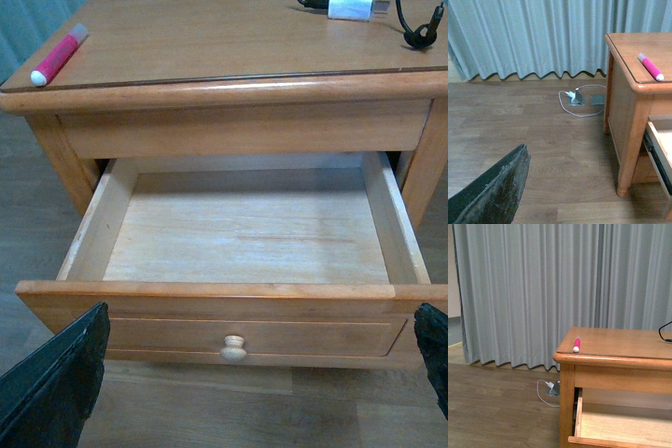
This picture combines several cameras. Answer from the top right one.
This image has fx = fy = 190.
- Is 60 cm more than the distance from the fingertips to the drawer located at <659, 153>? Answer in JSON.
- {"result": true}
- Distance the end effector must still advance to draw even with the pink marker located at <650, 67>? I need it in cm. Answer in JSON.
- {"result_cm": 33.7}
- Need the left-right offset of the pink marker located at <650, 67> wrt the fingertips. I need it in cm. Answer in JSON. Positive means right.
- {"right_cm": 14.0}
